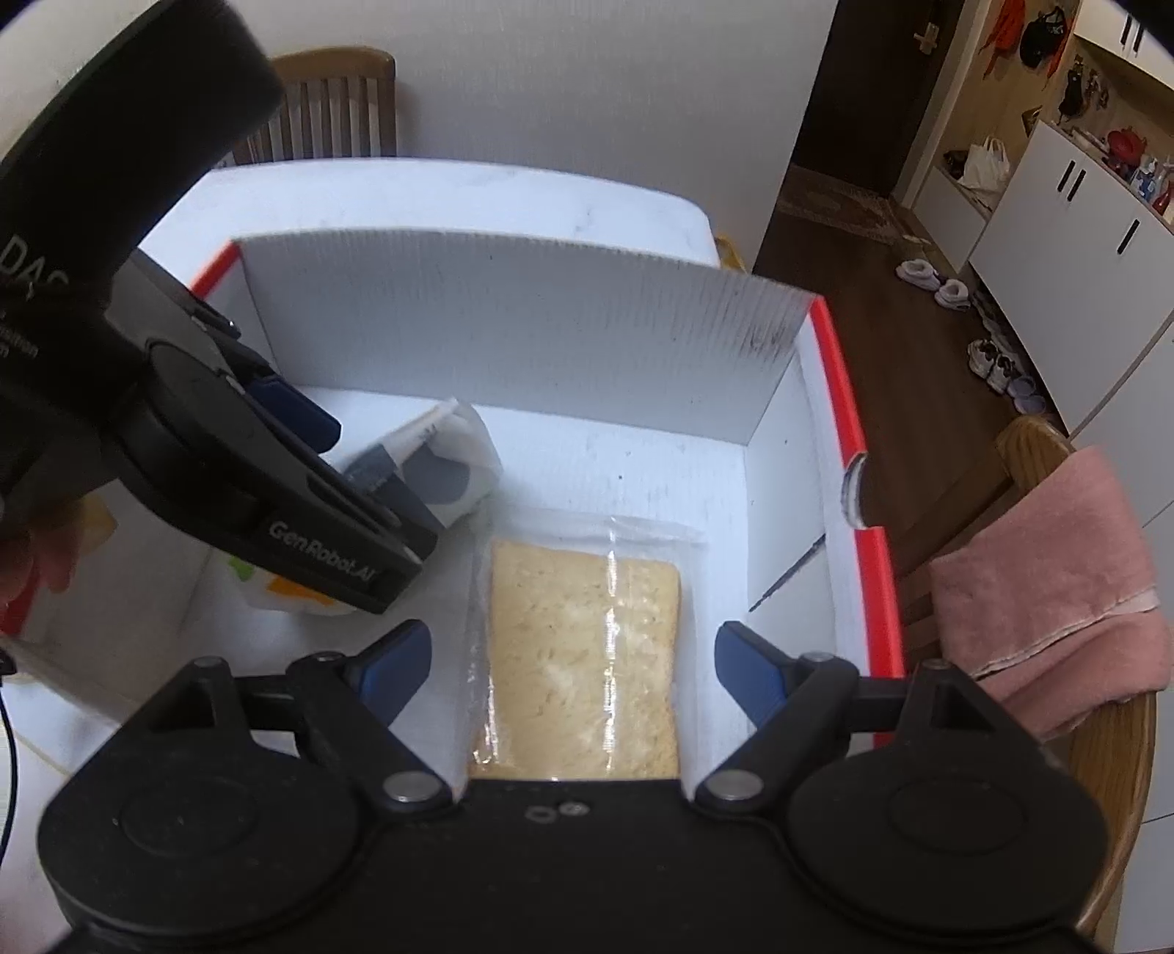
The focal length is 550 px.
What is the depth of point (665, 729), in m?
0.19
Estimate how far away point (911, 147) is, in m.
2.00
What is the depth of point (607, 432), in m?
0.29
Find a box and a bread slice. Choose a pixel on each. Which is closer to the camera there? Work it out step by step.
Box: at (633, 385), depth ≈ 27.3 cm
Bread slice: at (580, 627), depth ≈ 21.1 cm
Compare the depths: 21.1 < 27.3
Closer to the camera: bread slice
